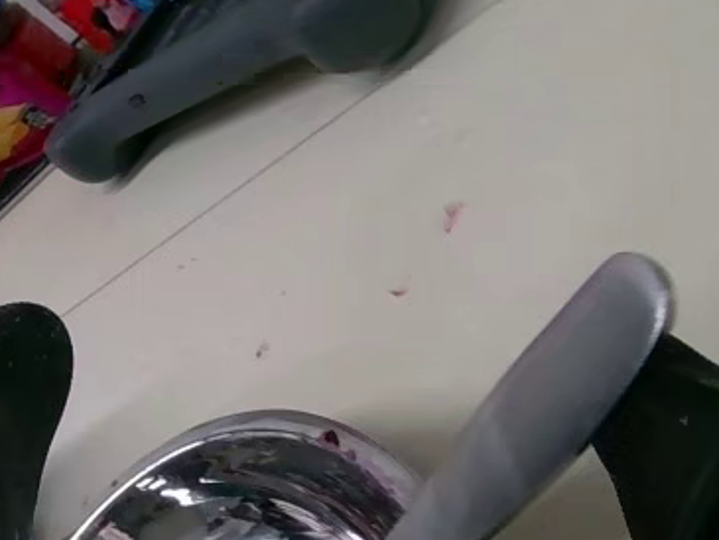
Which object has the greater depth, the spot at (176, 253) or the spot at (716, 456)?
Answer: The spot at (176, 253).
Find the distance between the small silver spoon at (491, 446) and the camera. Roughly is fine.
Answer: 0.09 m.
Estimate the camera's range to the spot at (385, 379). Roughly is fine.
Answer: 0.18 m.
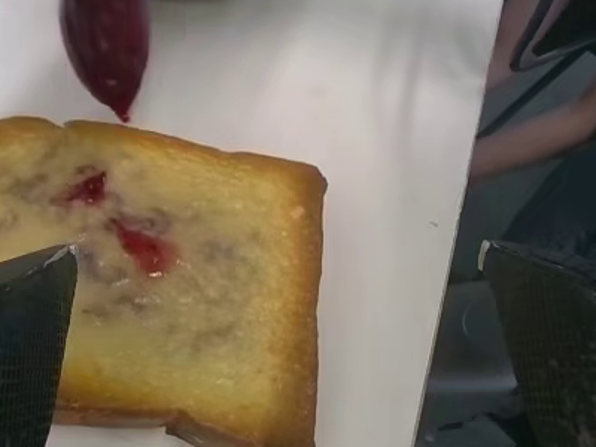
Which object has the greater depth, the spot at (352, 236) or the spot at (446, 122)?
Answer: The spot at (446, 122).
Find the distance between the spot at (189, 45) and the camera. Roughly is fine.
Answer: 0.29 m.
Estimate the camera's range to the spot at (78, 371). Roughly is fine.
Answer: 0.16 m.
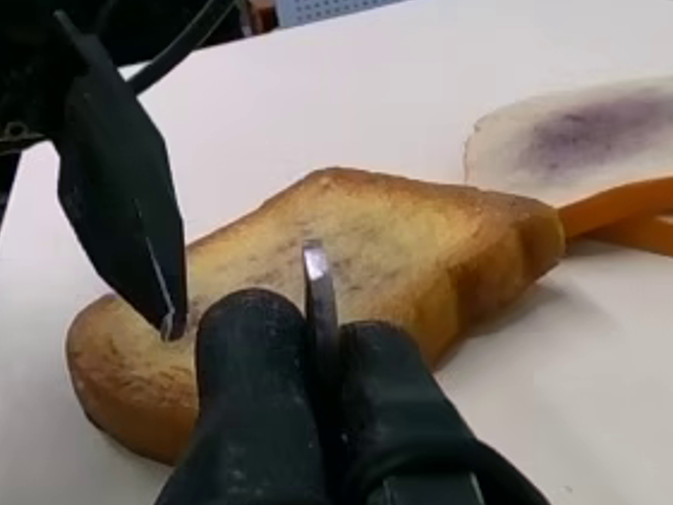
Which object has the greater depth, the spot at (451, 482) or the spot at (616, 195)?
Answer: The spot at (616, 195).
Find the distance between the spot at (480, 259) and the camera. Roughly is fine.
Answer: 0.28 m.
Estimate the camera's range to the spot at (10, 487). Roughly is fine.
Answer: 0.25 m.
